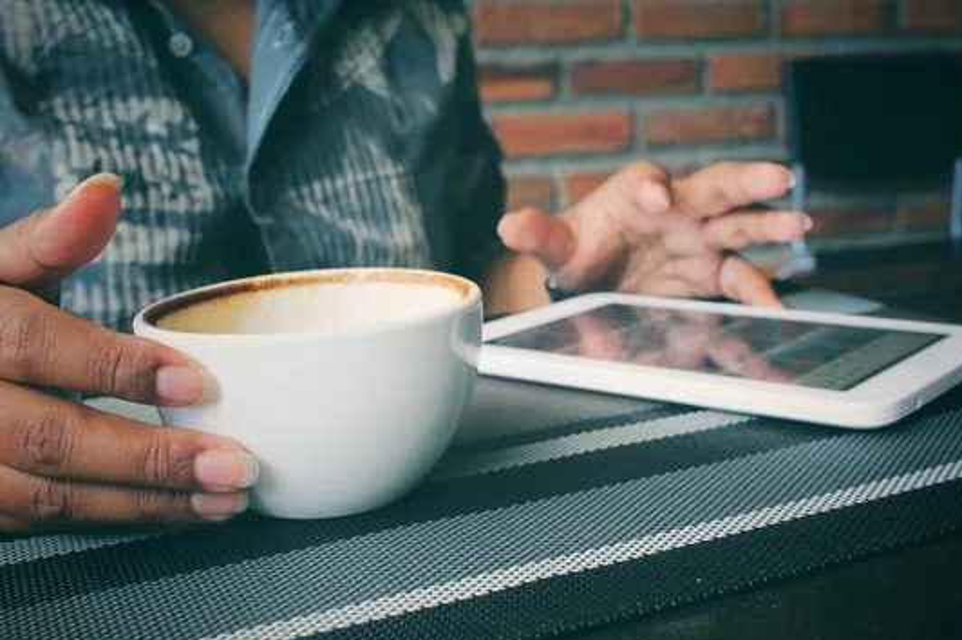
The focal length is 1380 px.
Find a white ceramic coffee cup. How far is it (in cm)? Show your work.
Location: (330, 378)
Edges: (134, 328), (471, 385)
Apparent span = √((471 − 134)² + (385 − 328)²) = 342 px
True span ≈ 9.3 cm
Depth = focal length × true span / apparent span = 1380 × 9.3 / 342 = 37.5 cm
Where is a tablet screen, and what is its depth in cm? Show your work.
Location: (727, 344)
Edges: (496, 340), (937, 340)
Apparent span = 937 − 496 = 441 px
True span ≈ 16.0 cm
Depth = focal length × true span / apparent span = 1380 × 16.0 / 441 = 50.1 cm
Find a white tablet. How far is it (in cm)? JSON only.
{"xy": [740, 357], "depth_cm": 48.6}
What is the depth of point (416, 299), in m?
0.429
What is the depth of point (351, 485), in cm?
38.4
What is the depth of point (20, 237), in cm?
38.6
